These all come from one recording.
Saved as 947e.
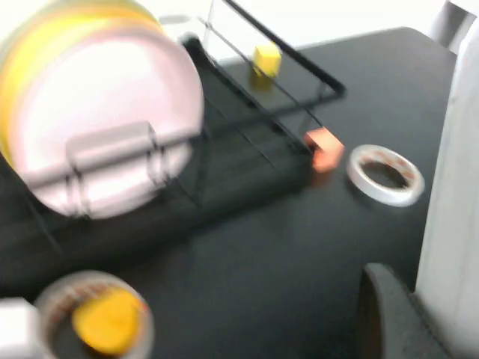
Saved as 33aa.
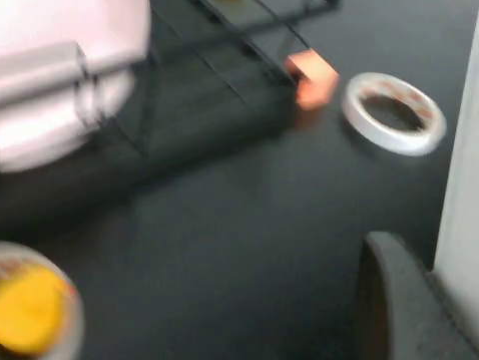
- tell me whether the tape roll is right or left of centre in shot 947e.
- Right.
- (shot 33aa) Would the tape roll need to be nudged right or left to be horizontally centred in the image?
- Left.
